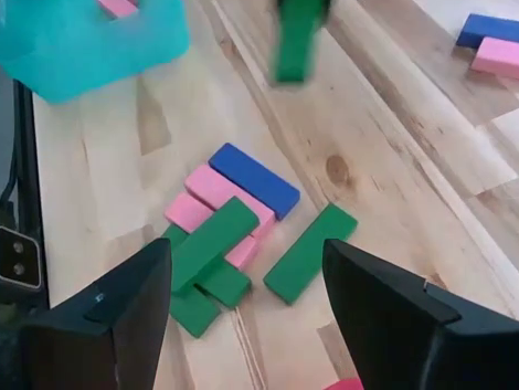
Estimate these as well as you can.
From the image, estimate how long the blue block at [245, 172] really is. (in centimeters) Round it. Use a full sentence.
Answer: A ruler laid along the blue block at [245, 172] would read about 8 cm.
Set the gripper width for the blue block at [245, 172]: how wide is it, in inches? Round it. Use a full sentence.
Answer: The estimated width of the blue block at [245, 172] is 1 in.
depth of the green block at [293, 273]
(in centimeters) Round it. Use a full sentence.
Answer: Relative to the camera, the green block at [293, 273] sits at a depth of 24 cm.
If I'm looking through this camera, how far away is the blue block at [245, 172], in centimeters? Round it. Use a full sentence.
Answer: Seen from the camera, the blue block at [245, 172] lies at a depth of 28 cm.
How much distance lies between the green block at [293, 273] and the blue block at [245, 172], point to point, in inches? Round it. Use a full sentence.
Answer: distance from the green block at [293, 273] to the blue block at [245, 172] is roughly 3 in
